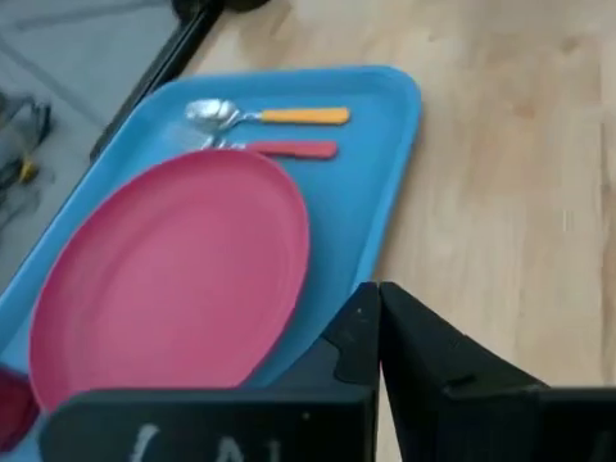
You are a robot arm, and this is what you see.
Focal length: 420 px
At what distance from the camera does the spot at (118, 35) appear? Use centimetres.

309.0

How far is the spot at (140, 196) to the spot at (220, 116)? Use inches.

5.0

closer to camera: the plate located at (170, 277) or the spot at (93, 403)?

spot at (93, 403)

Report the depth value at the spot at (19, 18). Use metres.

4.008

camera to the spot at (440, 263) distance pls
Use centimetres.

29.0

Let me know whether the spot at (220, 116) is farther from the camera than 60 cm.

no

